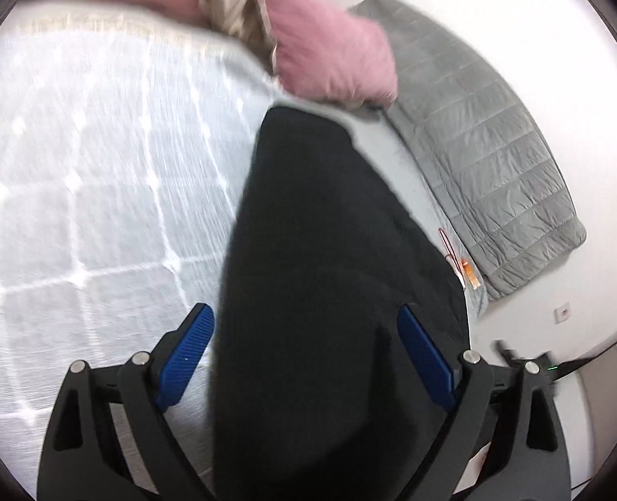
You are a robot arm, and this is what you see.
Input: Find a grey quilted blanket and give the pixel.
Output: [495, 146]
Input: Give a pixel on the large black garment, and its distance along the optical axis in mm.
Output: [326, 268], 135 millimeters
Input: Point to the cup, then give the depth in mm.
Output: can't see any cup
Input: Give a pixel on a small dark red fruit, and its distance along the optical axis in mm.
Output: can't see any small dark red fruit
